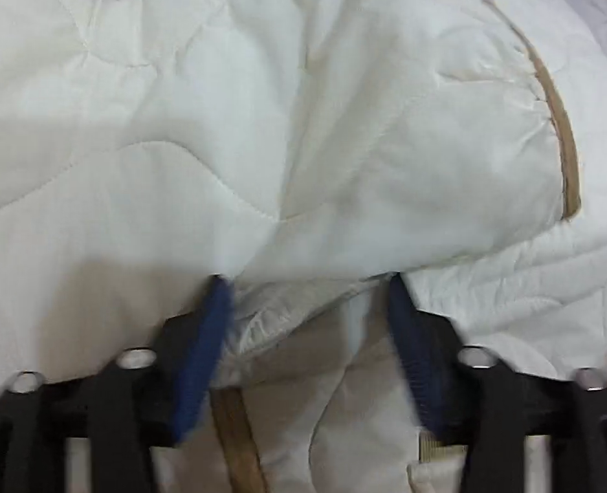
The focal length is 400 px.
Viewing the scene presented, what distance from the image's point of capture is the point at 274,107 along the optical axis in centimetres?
14.8

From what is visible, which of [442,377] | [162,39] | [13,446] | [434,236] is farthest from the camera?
[162,39]

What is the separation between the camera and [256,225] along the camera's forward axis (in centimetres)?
13.3

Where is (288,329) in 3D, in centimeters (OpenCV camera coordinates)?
(-0.5, 2.7, 12.6)

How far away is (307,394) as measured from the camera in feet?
0.461

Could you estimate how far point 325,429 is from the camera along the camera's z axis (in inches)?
5.47

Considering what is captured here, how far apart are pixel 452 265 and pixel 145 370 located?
0.100m

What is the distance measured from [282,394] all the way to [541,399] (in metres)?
0.094

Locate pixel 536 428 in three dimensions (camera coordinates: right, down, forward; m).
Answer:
(0.048, 0.040, 0.067)

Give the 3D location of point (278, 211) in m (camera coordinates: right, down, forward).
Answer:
(-0.008, -0.012, 0.135)

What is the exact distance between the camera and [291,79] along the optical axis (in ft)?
0.499

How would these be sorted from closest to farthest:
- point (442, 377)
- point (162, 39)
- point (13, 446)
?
point (13, 446)
point (442, 377)
point (162, 39)

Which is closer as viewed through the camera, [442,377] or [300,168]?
[442,377]

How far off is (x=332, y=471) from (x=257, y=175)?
11.4cm

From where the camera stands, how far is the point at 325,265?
12.5cm

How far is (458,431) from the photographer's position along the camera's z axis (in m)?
0.068

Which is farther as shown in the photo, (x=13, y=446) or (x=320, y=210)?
(x=320, y=210)

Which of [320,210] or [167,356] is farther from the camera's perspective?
[320,210]

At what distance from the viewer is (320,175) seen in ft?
0.438

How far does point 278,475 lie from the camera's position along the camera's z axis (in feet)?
0.432

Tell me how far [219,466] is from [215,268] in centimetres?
7.6

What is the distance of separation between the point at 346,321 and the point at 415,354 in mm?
42

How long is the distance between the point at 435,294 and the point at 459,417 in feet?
0.205
